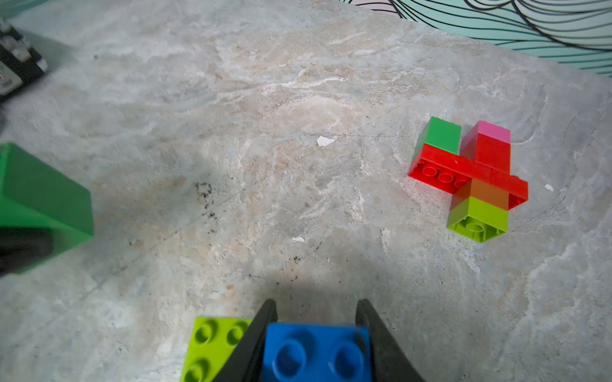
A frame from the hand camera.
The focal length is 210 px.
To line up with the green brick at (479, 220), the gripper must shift right.
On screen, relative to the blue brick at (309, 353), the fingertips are higher.
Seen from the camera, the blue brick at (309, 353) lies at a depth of 6.5 centimetres.
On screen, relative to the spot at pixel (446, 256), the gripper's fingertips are lower.
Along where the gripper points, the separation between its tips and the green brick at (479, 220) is 9.7 centimetres.
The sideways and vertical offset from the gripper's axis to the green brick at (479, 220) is 14.6 centimetres right and 2.0 centimetres down.
